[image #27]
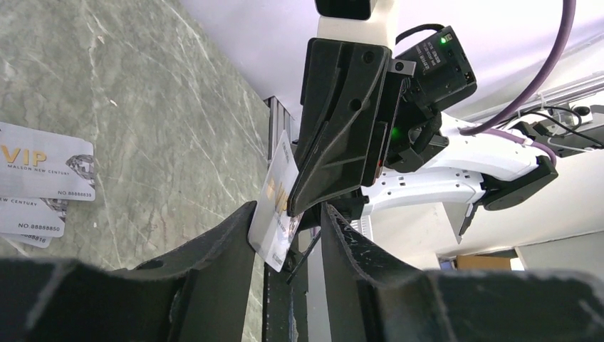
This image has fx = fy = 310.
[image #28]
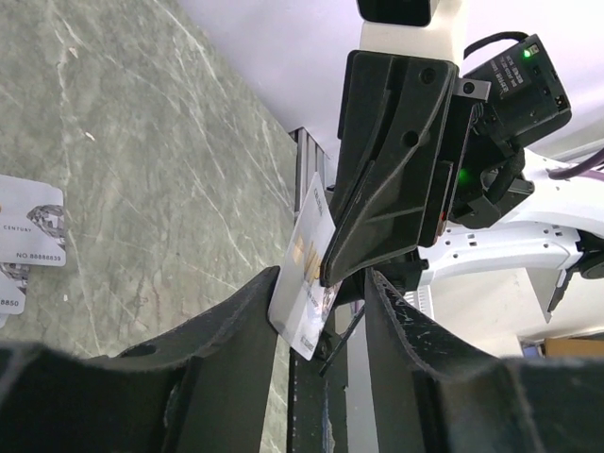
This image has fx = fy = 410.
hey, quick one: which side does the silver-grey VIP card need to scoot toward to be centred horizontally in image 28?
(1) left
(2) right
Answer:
2
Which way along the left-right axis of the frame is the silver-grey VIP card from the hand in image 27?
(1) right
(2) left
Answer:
2
